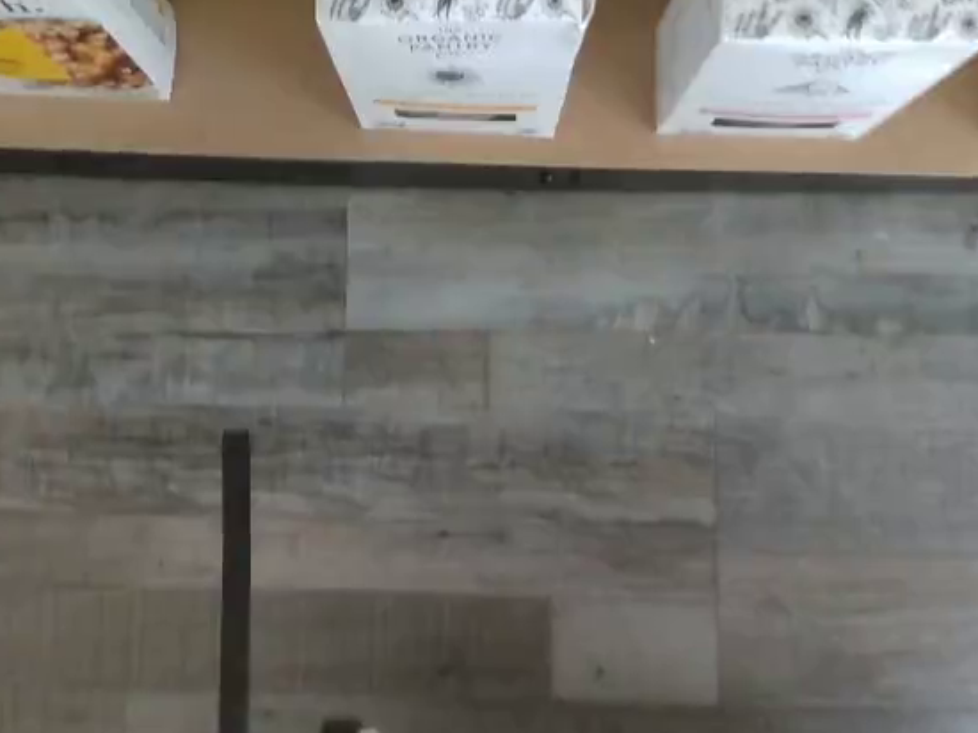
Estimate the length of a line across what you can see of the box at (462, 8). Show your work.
Physical size ≈ 12.3 cm
Endpoints: (317, 8), (593, 8)
Size in pixels = 593 − 317 = 276 px
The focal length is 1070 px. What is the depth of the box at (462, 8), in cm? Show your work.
Distance = focal length × physical size ÷ size in pixels = 1070 × 12.3 ÷ 276 = 47.7 cm
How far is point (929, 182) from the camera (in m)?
0.702
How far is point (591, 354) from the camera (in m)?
0.714
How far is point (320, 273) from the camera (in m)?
0.726
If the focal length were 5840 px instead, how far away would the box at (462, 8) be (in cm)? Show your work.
Distance = focal length × physical size ÷ size in pixels = 5840 × 12.3 ÷ 276 = 260.3 cm
